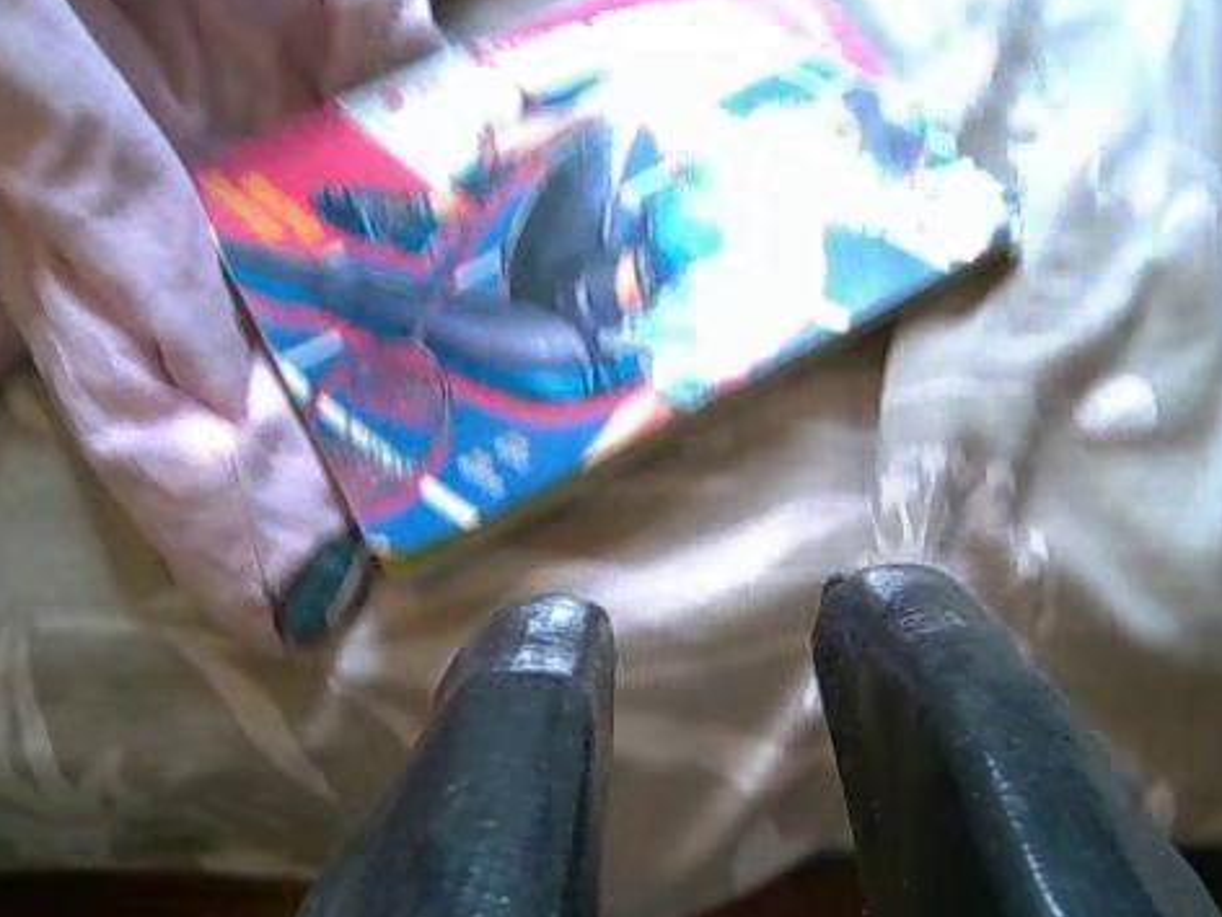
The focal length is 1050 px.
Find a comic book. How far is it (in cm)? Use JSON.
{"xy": [544, 242], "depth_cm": 30.7}
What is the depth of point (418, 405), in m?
0.293
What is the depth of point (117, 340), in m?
0.282
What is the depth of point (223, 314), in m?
0.294
